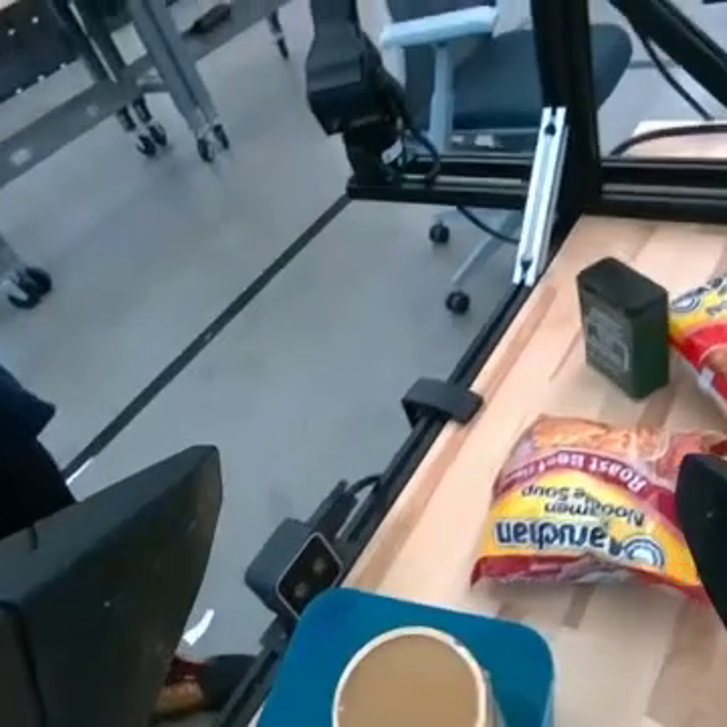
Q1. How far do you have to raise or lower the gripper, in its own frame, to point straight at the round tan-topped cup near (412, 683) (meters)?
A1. Move the gripper 0.144m down.

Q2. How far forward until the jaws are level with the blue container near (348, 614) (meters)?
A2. I'd say 0.165m.

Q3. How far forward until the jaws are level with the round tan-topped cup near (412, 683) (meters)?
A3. I'd say 0.093m.

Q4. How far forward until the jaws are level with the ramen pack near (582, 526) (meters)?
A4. I'd say 0.187m.

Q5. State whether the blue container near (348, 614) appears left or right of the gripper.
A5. Pretty sure it's left.

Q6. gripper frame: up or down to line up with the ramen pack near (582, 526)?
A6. It's down in the gripper's frame.

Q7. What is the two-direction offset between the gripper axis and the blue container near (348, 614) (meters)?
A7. It's 0.033m left and 0.175m down.

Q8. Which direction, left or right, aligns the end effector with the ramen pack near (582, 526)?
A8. The ramen pack near (582, 526)? right.

